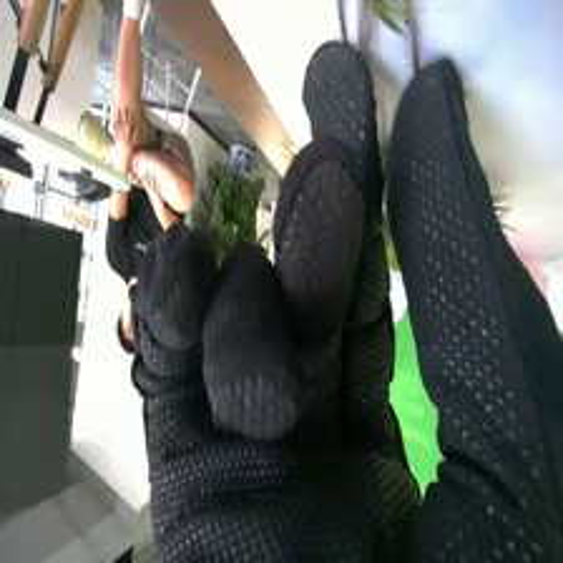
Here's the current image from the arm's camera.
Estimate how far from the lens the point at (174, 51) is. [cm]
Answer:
298.5
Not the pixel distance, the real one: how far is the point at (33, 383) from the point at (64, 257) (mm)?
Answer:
178
